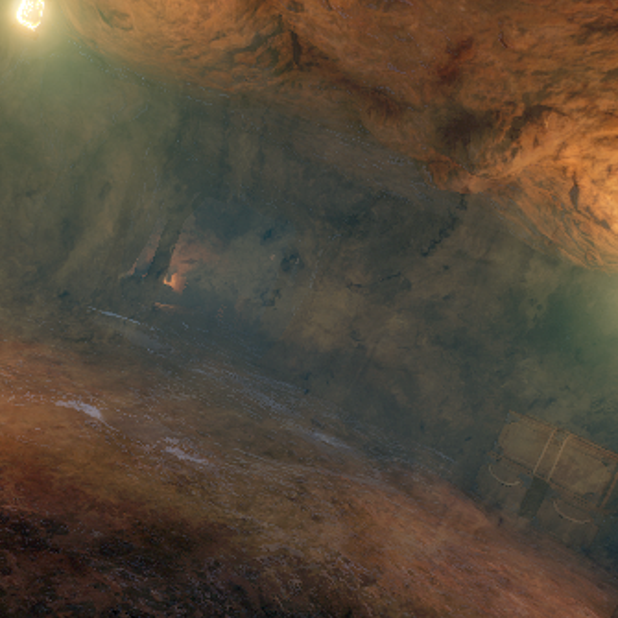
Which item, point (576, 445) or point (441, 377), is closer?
point (576, 445)

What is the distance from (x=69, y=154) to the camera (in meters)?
12.9

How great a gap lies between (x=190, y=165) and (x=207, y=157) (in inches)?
92.8

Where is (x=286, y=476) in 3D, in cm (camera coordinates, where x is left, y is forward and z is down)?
(28, 696, 205)

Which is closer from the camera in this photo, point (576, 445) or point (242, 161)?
point (576, 445)

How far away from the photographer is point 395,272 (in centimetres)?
1587

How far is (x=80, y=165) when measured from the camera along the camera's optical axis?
1412 centimetres

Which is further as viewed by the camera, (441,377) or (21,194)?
(441,377)

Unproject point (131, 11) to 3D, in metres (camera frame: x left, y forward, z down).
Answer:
(2.30, 7.91, -3.78)

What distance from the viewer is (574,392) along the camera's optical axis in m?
14.6

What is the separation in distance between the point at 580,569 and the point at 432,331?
7.57 meters

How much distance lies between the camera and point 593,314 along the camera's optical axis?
1352 cm

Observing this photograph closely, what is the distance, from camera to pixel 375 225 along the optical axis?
48.5 ft

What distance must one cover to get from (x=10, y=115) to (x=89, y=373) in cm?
592

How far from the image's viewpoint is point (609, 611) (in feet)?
24.7

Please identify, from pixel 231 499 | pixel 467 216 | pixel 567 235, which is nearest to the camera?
pixel 231 499

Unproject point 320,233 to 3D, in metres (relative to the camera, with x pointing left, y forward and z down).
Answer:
(-0.27, 16.29, -1.97)

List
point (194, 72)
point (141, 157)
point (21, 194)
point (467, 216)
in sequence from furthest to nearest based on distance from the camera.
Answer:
point (141, 157), point (467, 216), point (21, 194), point (194, 72)

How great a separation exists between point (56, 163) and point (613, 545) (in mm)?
13496

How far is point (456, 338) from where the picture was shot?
52.5ft

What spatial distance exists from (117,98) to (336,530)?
33.6 ft

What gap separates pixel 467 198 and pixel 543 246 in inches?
69.3

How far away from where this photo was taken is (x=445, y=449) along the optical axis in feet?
45.1
